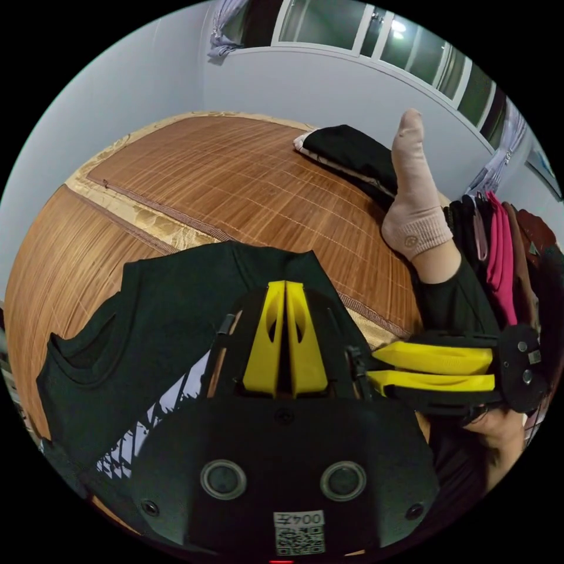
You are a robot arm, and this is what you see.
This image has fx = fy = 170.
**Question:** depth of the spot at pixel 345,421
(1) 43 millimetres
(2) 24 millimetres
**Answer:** 1

